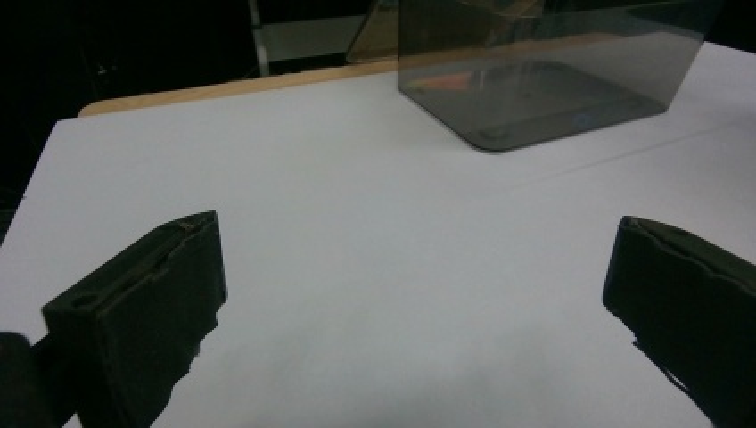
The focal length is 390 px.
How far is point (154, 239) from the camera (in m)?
0.072
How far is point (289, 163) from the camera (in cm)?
29.3
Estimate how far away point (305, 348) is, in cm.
17.2
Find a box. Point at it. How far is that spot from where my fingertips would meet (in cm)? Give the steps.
Where the fingertips would meet: pixel (411, 240), depth ≈ 11.4 cm
Box: pixel (532, 72), depth ≈ 26.9 cm
Ahead = object depth - fingertip depth = 26.9 - 11.4 = 15.5 cm
Right of the fingertips ≈ 9.8 cm
Down from the fingertips ≈ -10.7 cm
Straight-line distance = sqrt(ahead^2 + right^2 + down^2) = sqrt(15.5^2 + 9.8^2 + (-10.7)^2) = 21.2 cm
